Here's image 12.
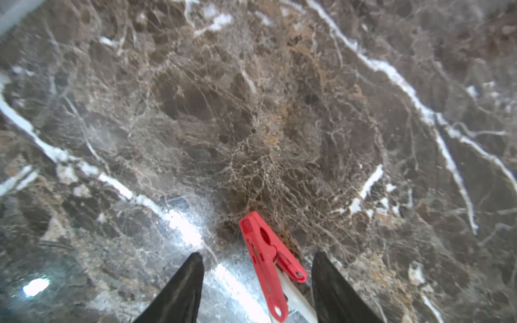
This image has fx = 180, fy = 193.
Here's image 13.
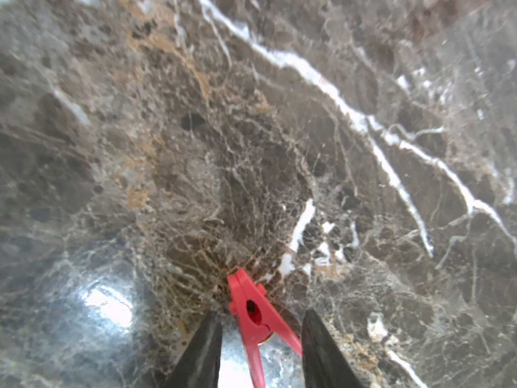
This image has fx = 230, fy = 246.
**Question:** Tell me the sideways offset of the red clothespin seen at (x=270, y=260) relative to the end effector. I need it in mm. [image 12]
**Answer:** It's 8 mm to the right.

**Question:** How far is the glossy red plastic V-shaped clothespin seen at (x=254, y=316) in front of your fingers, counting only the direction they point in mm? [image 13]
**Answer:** About 6 mm, forward only.

